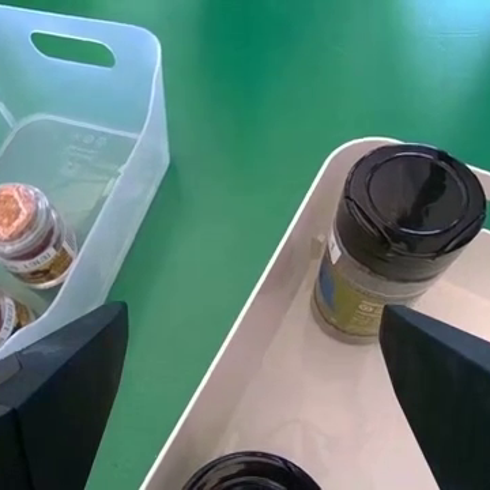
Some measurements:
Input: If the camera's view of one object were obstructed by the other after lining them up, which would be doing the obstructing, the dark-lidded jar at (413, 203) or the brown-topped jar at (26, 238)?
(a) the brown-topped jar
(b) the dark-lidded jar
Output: b
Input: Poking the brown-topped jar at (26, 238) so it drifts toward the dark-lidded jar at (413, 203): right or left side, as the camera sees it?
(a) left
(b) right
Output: a
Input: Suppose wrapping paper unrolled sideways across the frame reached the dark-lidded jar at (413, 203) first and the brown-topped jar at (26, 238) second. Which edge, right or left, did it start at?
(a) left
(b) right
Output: b
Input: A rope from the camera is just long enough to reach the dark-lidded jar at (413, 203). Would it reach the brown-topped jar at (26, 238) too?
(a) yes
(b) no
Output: b
